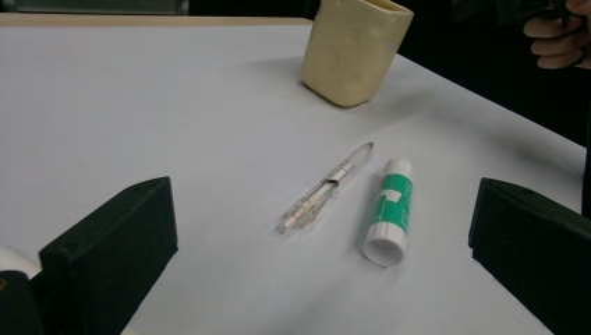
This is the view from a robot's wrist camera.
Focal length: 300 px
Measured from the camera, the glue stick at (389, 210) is 20.5 cm away.
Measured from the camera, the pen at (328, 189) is 22.8 cm away.
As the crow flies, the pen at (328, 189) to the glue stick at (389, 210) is 4.7 cm.
